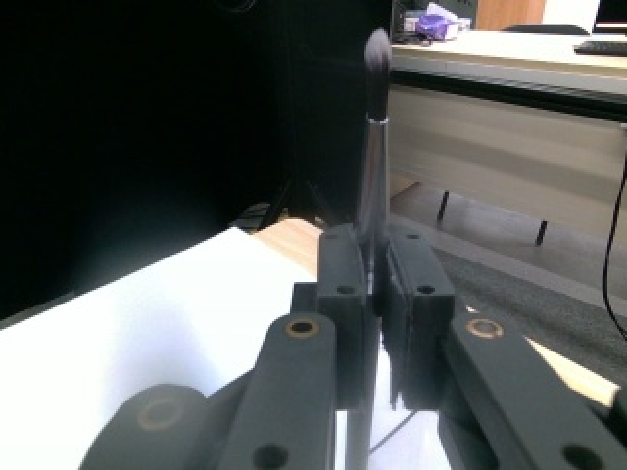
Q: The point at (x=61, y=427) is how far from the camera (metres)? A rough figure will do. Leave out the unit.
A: 0.34
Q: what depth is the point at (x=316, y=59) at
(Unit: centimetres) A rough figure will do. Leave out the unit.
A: 127
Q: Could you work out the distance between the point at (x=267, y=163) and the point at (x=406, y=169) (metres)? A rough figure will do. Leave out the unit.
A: 0.63
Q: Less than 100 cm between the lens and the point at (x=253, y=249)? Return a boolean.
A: true
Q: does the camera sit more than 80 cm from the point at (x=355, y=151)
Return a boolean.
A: true
